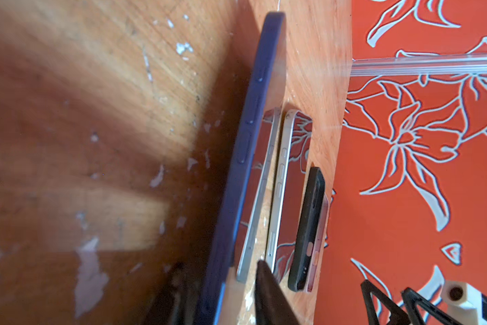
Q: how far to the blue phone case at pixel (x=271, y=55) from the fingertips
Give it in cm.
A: 8.7
